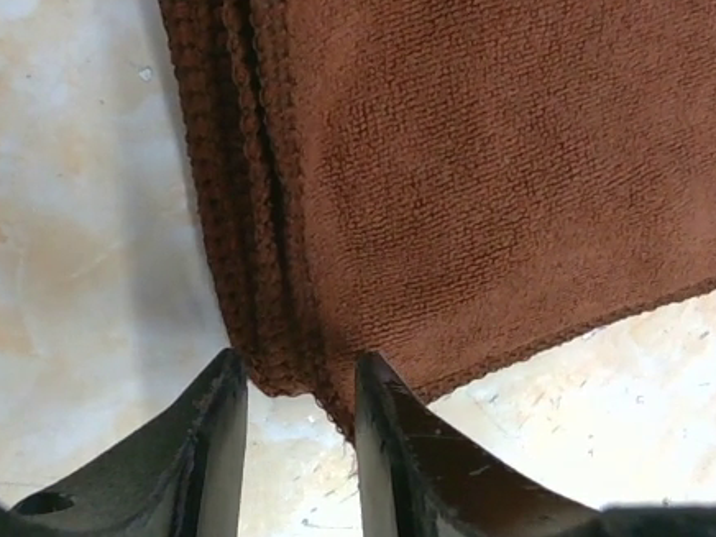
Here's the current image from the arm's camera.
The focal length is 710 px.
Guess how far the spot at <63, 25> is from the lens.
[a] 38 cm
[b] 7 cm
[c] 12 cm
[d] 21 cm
[c]
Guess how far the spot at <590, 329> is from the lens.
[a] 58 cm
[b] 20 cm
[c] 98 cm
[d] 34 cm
[b]
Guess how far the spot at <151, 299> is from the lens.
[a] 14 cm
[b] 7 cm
[a]
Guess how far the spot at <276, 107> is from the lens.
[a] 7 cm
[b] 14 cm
[b]
